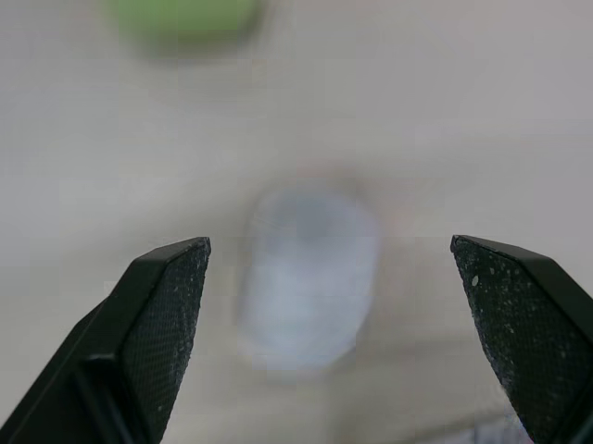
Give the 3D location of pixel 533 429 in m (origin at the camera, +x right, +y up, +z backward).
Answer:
(0.046, -0.041, -0.070)

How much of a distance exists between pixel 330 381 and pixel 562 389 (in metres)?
0.06

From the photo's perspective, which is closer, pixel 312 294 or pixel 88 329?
pixel 88 329

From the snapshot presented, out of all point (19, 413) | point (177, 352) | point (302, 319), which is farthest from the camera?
point (302, 319)

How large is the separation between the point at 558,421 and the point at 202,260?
0.271ft

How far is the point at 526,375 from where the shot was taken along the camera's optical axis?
7.1cm

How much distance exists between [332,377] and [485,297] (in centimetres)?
5.2

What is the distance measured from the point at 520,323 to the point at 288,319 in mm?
60

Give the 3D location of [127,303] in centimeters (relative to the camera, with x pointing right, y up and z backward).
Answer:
(-3.1, -1.5, -6.4)

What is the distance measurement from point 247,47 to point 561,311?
0.11 metres

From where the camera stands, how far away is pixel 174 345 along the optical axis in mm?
76

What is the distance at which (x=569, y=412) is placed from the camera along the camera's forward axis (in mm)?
62

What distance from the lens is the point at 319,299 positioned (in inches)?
4.29

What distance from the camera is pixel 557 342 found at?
0.06 meters

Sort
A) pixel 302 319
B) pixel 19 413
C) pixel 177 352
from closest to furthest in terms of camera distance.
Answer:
pixel 19 413 < pixel 177 352 < pixel 302 319

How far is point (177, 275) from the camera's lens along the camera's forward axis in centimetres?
7.8

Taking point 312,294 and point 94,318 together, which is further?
point 312,294

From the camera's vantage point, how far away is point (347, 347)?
11.1 centimetres

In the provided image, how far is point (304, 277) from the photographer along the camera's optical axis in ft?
0.36

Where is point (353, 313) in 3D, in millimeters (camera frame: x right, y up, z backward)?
(17, -28, -111)

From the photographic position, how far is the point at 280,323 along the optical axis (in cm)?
10.6

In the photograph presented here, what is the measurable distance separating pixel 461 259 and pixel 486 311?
1.7 cm

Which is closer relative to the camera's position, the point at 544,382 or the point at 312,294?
the point at 544,382
